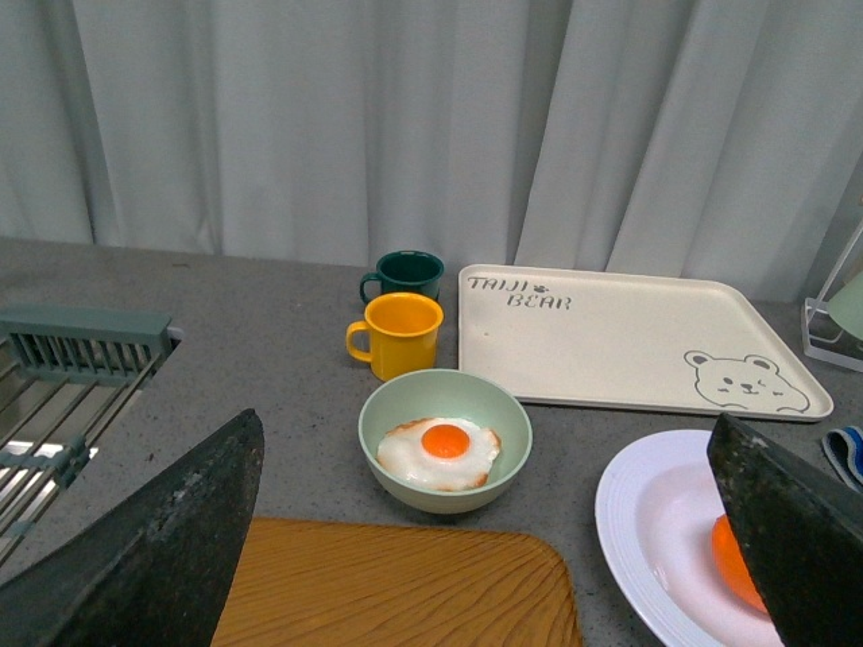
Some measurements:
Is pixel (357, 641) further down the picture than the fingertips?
Yes.
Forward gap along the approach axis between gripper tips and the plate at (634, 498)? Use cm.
About 20.9 centimetres, forward only.
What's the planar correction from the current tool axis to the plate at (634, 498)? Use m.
It's 0.145 metres right and 0.245 metres down in the gripper's frame.
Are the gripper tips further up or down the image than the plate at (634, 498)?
The gripper tips are further up in the image.
